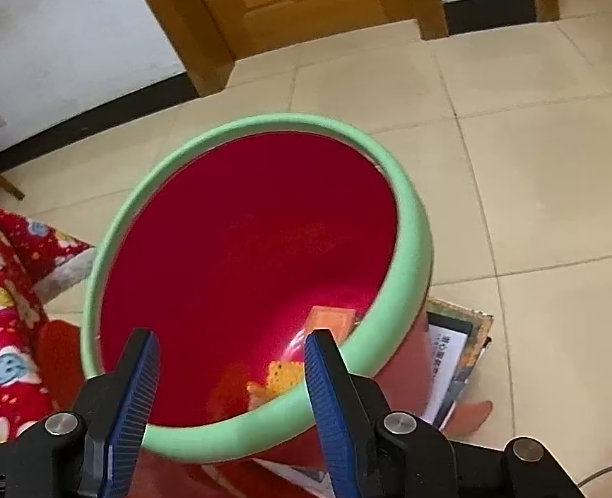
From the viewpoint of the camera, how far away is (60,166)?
5.722 ft

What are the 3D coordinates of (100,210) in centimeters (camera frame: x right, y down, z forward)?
(-70.6, -13.0, 139.2)

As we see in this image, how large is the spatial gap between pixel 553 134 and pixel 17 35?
1.981 metres

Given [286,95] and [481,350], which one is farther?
[286,95]

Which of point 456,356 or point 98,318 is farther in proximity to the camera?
point 456,356

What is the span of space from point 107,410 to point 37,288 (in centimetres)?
53.0

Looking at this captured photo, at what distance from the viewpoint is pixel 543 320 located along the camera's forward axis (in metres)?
0.688

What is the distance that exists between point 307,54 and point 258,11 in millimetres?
273

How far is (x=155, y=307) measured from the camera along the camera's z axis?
13.99 inches

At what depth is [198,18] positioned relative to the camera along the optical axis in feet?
4.892

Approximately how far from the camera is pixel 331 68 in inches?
56.97

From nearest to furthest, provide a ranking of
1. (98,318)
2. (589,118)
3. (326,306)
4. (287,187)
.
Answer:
1. (98,318)
2. (287,187)
3. (326,306)
4. (589,118)

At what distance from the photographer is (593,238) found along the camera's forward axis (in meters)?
0.742

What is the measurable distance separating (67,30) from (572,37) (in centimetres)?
188.0

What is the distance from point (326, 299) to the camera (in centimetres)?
46.8

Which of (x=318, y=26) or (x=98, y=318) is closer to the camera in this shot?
(x=98, y=318)

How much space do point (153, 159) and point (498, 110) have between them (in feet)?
3.754

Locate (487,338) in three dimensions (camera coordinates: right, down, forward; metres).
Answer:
(0.198, 0.096, 0.439)

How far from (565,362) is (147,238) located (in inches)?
26.38

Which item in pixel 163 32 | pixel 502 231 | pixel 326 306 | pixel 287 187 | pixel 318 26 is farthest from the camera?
pixel 318 26

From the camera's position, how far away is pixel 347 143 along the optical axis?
28.7 centimetres

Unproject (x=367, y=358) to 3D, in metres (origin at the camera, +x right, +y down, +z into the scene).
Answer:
(0.028, 0.047, 0.186)

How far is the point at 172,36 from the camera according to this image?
1.430 m
